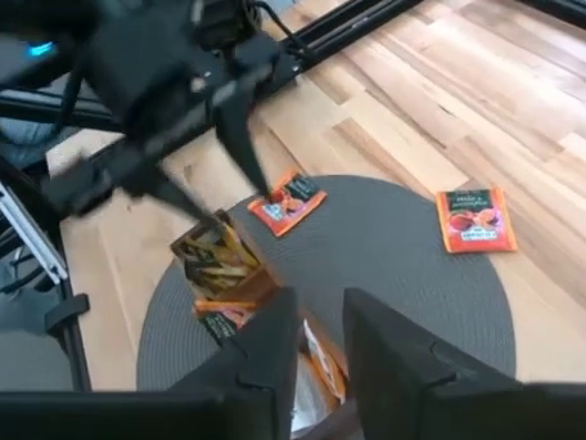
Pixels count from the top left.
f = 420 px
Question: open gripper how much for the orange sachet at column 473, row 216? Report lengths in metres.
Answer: 0.066 metres

